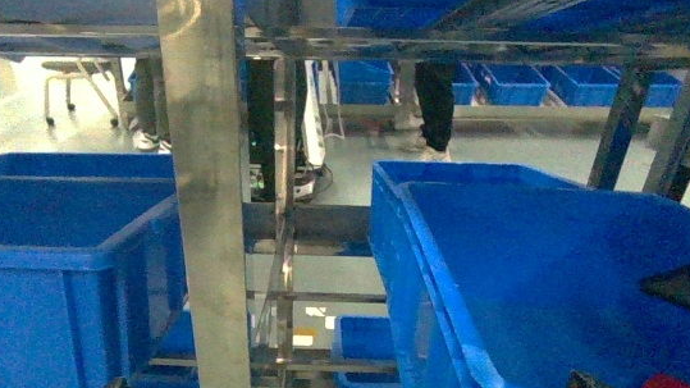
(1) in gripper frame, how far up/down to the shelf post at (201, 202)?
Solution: 2.1 in down
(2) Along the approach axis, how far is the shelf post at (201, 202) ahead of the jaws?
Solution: 8.2 in
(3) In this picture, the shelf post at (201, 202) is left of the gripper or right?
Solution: left
